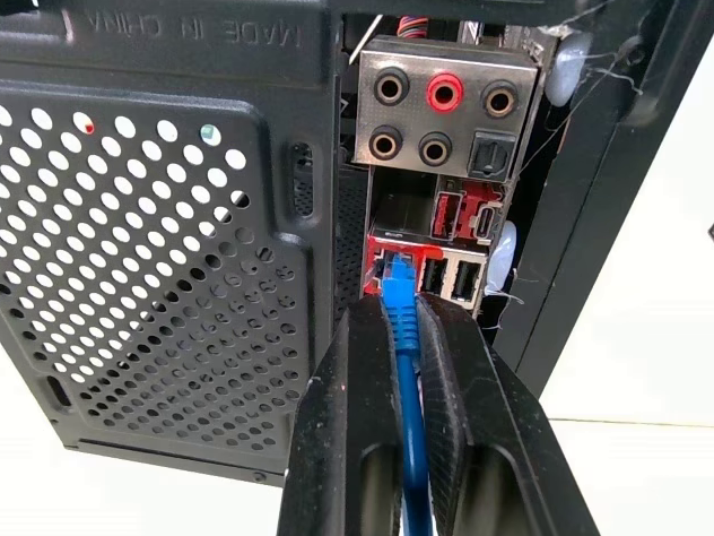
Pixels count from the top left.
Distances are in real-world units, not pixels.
- measured distance pixel (400,285) to pixel (153,152): 66 millimeters
- viewer distance to pixel (400,285): 103 millimeters
- pixel (464,337)–pixel (137,187) distance: 88 millimeters
- depth of pixel (505,377): 67 millimeters
- depth reading for pixel (40,141): 106 millimeters
- distance camera to pixel (137,187): 110 millimeters
- pixel (153,152) depth from viewpoint: 104 millimeters
